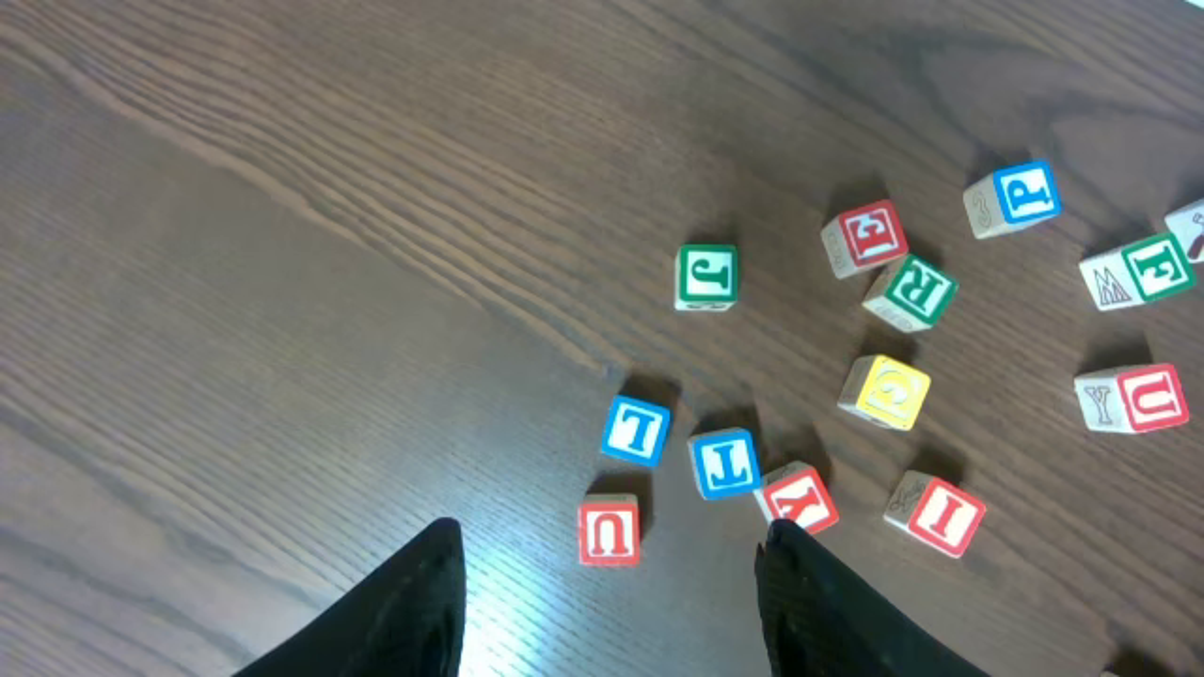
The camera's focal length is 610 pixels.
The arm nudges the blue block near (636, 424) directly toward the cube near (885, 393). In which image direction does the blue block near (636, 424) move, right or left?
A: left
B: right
B
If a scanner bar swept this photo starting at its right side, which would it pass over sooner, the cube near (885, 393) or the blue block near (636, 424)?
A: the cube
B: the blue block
A
